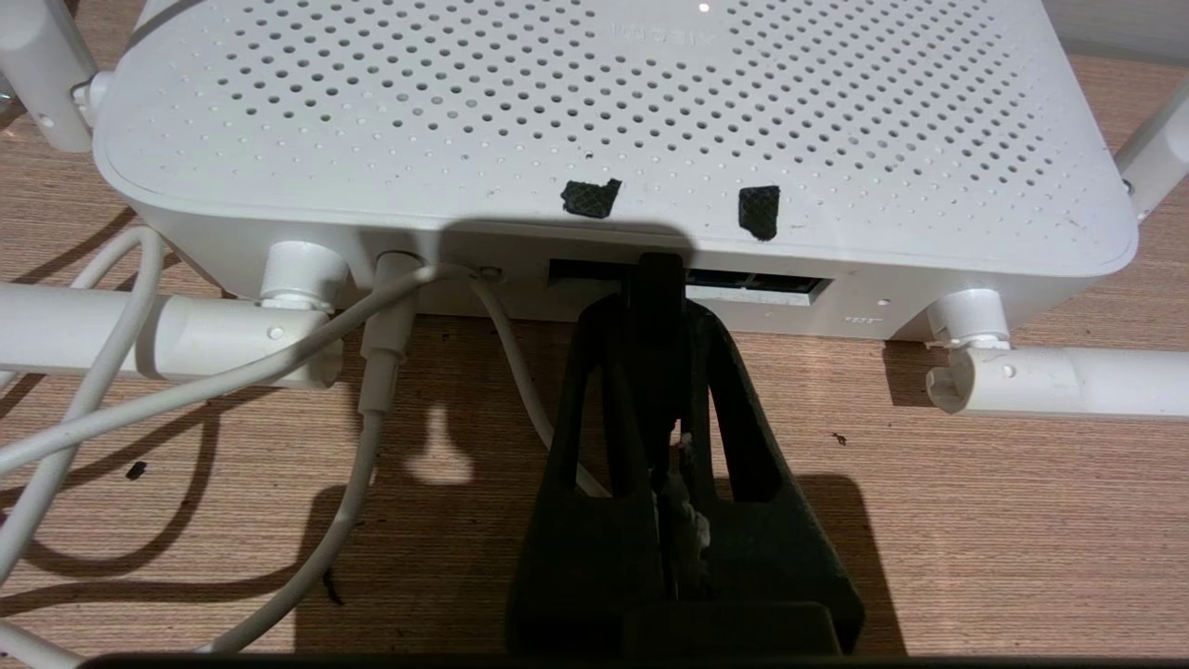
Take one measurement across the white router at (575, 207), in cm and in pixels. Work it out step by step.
Physical span ≈ 21.3 cm
Endpoints: (132, 207), (1153, 207)
Apparent span = 1153 - 132 = 1021 px
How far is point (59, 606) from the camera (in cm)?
10.3
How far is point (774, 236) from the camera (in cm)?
10.8
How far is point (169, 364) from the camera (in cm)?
9.8
